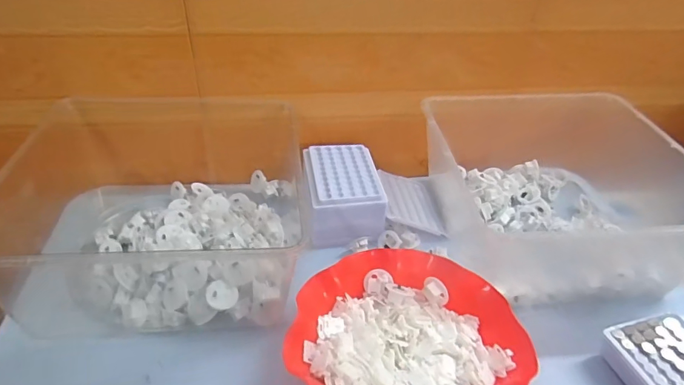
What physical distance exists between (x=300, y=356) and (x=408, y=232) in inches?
9.93

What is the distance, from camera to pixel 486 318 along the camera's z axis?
0.469 meters

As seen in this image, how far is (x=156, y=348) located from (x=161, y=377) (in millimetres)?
32

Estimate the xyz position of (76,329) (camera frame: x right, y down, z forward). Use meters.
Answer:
(-0.276, 0.142, 0.475)

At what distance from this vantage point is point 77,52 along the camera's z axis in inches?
22.20

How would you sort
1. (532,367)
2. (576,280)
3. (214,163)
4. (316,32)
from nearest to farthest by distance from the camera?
(532,367) < (576,280) < (316,32) < (214,163)

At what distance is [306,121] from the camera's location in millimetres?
656

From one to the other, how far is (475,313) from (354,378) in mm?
155

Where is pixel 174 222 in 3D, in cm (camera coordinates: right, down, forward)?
(-20.3, 3.6, 55.1)

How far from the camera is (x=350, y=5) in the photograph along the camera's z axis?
0.585m

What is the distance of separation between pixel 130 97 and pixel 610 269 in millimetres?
627

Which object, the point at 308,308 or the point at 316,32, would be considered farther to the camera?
the point at 316,32

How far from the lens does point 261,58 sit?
59.9 centimetres

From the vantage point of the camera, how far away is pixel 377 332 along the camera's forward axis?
0.450m

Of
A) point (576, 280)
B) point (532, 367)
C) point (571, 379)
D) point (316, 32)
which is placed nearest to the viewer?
point (532, 367)

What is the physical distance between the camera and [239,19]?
568 millimetres

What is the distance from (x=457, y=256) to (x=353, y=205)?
0.153 meters

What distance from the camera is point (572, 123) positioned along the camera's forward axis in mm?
697

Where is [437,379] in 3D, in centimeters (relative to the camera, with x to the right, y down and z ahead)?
(8.8, 17.2, 41.7)

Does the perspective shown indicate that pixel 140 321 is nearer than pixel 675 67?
Yes

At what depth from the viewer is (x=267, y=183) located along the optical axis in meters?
0.658

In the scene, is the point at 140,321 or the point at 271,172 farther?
the point at 271,172

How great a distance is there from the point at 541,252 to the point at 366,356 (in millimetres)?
280
